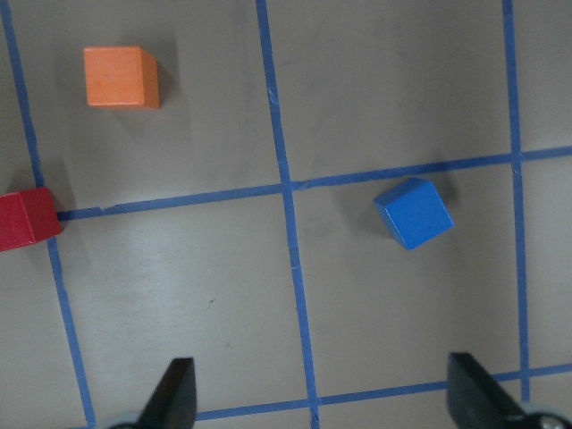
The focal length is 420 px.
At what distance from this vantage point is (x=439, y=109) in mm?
416

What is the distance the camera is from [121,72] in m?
0.36

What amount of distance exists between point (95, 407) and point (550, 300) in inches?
20.15

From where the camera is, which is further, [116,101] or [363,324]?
[363,324]

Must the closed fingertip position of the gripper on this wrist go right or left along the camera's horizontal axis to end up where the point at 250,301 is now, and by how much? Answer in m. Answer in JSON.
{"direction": "left", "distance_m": 0.051}

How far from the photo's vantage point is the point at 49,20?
0.40 metres

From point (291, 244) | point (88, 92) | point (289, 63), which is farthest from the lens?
point (291, 244)

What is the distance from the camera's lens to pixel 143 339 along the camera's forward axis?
17.54 inches

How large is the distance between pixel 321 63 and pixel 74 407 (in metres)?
0.45

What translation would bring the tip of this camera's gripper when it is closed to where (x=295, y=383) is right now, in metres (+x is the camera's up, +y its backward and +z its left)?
(-0.129, -0.297, 0.003)

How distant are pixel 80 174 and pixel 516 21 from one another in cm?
45.7

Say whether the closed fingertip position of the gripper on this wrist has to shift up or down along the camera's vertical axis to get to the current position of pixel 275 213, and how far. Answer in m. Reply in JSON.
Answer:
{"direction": "up", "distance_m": 0.059}

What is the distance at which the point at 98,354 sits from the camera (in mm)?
447

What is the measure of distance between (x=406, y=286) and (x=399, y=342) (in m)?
0.06

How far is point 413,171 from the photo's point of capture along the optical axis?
42.5cm

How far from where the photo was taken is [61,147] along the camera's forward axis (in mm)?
414

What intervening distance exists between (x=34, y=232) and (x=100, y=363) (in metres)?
0.16

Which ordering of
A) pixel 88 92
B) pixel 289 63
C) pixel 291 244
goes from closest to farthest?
pixel 88 92
pixel 289 63
pixel 291 244

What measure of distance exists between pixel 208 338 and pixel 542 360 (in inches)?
14.58

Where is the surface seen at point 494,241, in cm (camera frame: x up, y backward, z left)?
(-2.9, -43.8, -21.8)

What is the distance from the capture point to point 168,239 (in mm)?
430

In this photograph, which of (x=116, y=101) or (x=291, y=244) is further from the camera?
(x=291, y=244)

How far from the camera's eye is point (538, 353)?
45.9 cm

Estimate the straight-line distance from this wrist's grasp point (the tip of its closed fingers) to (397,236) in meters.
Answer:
0.26

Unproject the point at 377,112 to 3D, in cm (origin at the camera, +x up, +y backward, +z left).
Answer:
(10.2, -41.5, -9.0)

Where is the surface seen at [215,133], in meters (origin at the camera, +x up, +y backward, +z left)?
(0.081, -0.415, 0.072)

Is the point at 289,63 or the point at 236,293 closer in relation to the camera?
the point at 289,63
